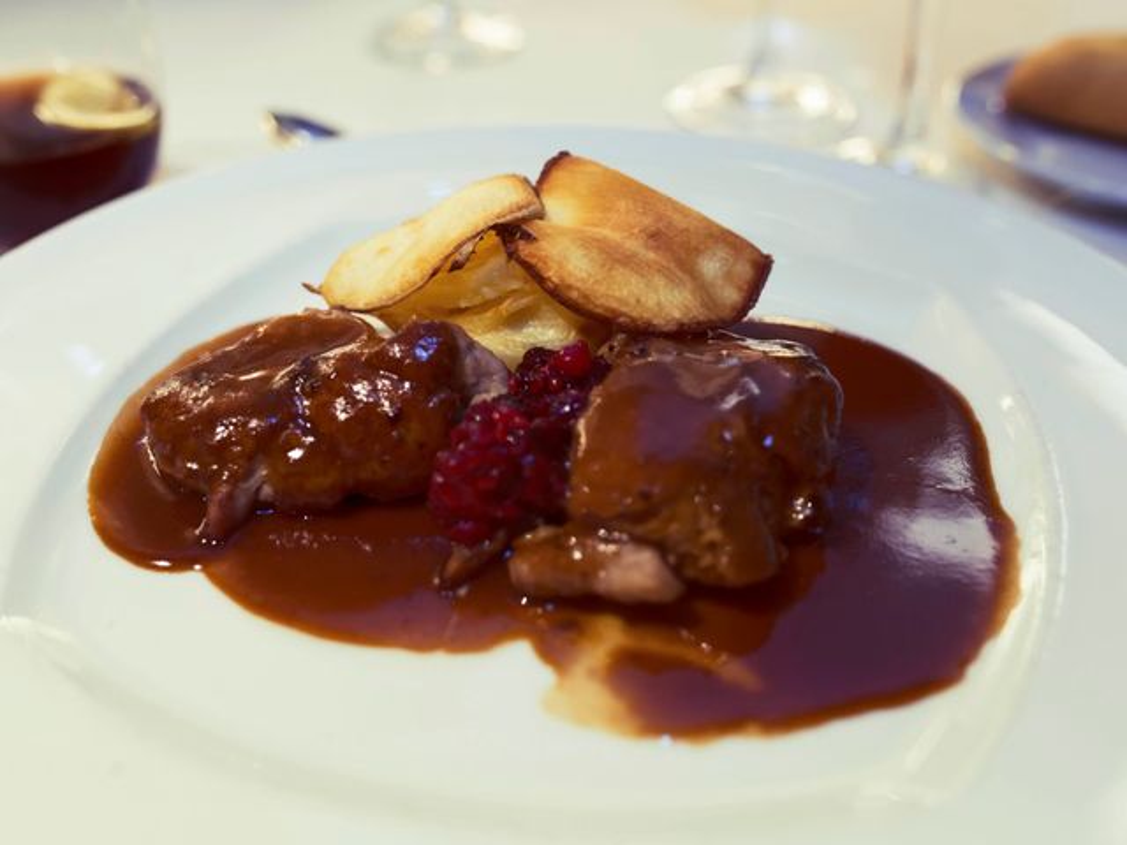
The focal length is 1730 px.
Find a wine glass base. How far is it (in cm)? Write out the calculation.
Position in the image: (765, 106)
Endpoints: (666, 97), (856, 115)
Span in pixels = sqrt((856 - 666)^2 + (115 - 97)^2) = 191 px
Real span ≈ 6.3 cm
Depth = focal length * real span / span in pixels = 1730 * 6.3 / 191 = 57.1 cm
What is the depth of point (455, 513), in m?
0.349
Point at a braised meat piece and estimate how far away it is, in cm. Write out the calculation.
Position in the image: (314, 412)
Endpoints: (152, 451), (504, 370)
Span in pixels = sqrt((504 - 152)^2 + (451 - 370)^2) = 361 px
Real span ≈ 7.6 cm
Depth = focal length * real span / span in pixels = 1730 * 7.6 / 361 = 36.4 cm
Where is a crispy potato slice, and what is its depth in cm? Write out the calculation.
Position in the image: (634, 252)
Endpoints: (508, 227), (754, 298)
Span in pixels = sqrt((754 - 508)^2 + (298 - 227)^2) = 256 px
Real span ≈ 5.6 cm
Depth = focal length * real span / span in pixels = 1730 * 5.6 / 256 = 37.8 cm
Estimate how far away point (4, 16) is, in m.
0.509
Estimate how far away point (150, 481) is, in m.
0.372
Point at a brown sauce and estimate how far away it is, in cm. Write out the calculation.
Position in the image: (696, 646)
Endpoints: (111, 548), (1013, 569)
Span in pixels = sqrt((1013 - 111)^2 + (569 - 548)^2) = 902 px
Real span ≈ 17.9 cm
Depth = focal length * real span / span in pixels = 1730 * 17.9 / 902 = 34.3 cm
